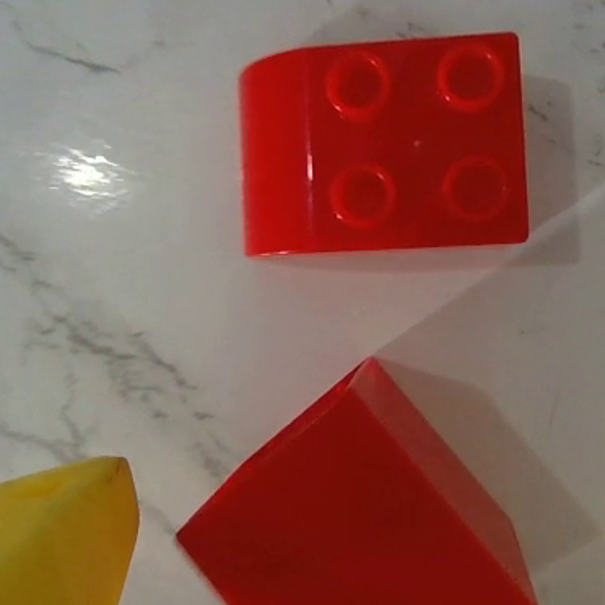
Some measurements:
Query: Width across the shiny red square brick, please. Roughly is fine. Say it as you would aloud.
Result: Three centimetres
Query: What is the real-world size of the shiny red square brick at its longest? Roughly is fine. Say it as you would aloud.
Result: Five centimetres
Query: Check which of the shiny red square brick and the marble table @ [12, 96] is farther from the camera.
Result: The marble table
